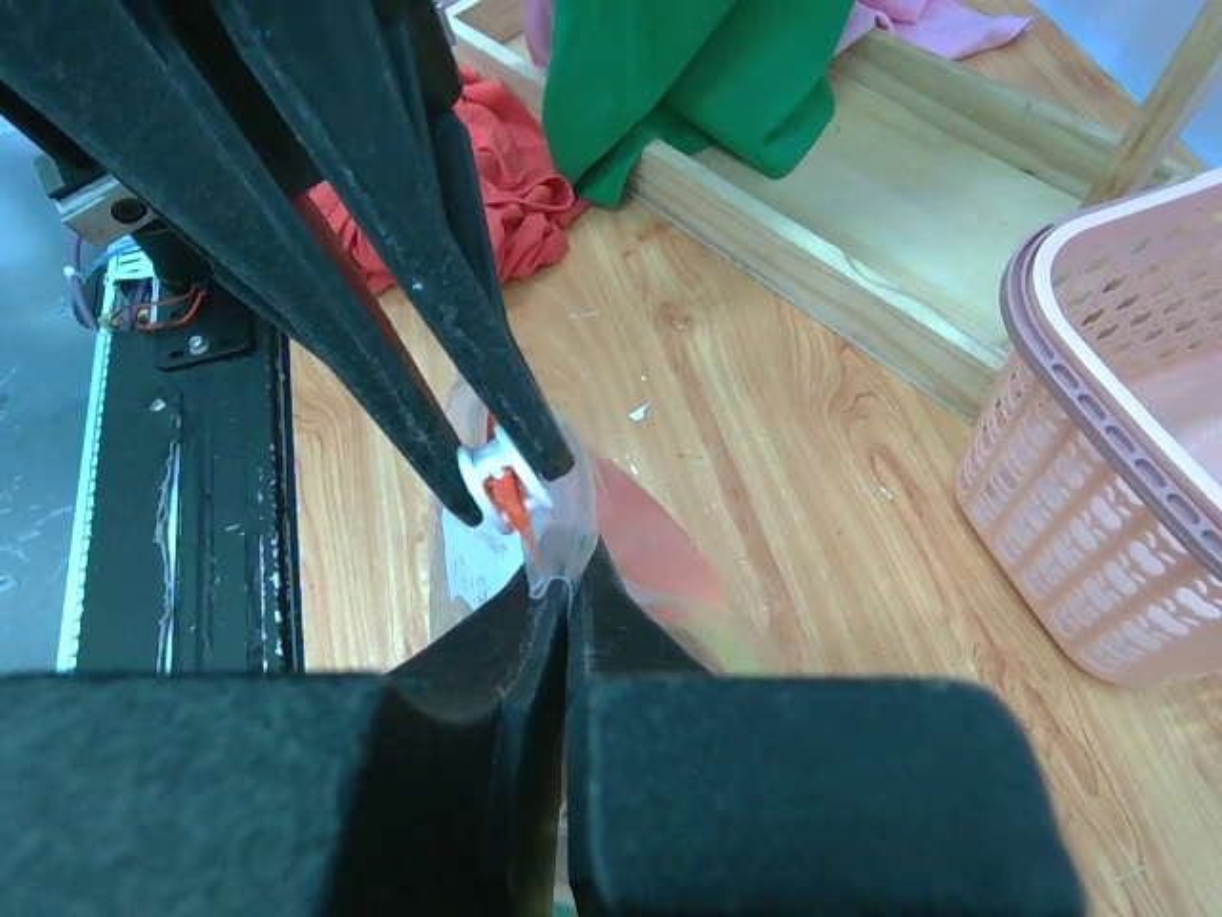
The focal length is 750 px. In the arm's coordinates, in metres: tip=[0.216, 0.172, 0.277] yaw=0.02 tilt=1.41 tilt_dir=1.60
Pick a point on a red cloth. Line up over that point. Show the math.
Red cloth: pixel (531, 201)
Spot straight below the gripper: (573, 551)
Gap right in the image ≈ -0.056 m
Gap up in the image ≈ 0.373 m
Image right, in the arm's axes = (cos(yaw), sin(yaw)) = (cos(0.02), sin(0.02)) = (1.000, 0.020)
Image up, in the arm's axes = (-sin(yaw), cos(yaw)) = (-0.020, 1.000)
Move = gap right × image right + gap up × image up = -0.056 × (1.000, 0.020) + 0.373 × (-0.020, 1.000) = (-0.063, 0.372) m
Goal = tip + move = (0.216, 0.172) + (-0.063, 0.372) = (0.153, 0.544) m
Distance to move = √((-0.063)² + 0.372²) = 0.377 m
Lined up before the move (within 0.02 m)? 0.377 ≥ 0.02, so no
